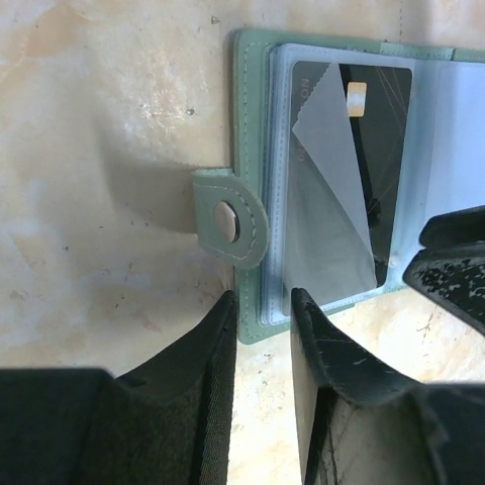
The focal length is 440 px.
1. From the wrist camera view, how far is the card holder at <238, 189> from the fingertips, in centimetres?
4.8 centimetres.
